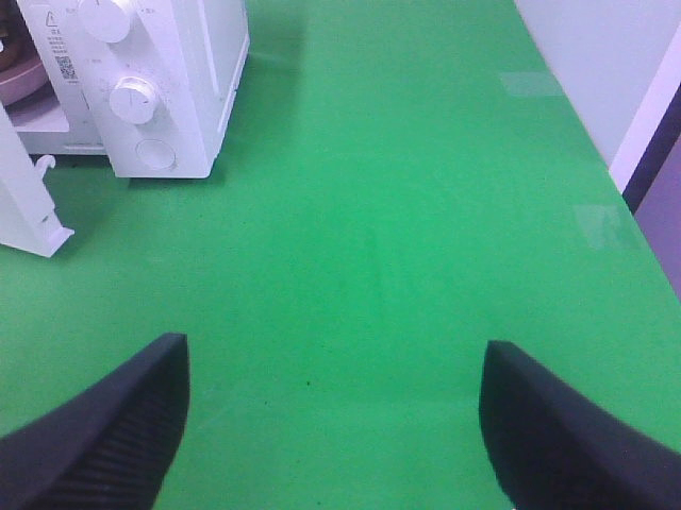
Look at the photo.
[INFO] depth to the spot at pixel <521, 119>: 61.5 cm.
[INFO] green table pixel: <426, 213>
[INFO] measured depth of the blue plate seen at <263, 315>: No blue plate in view.
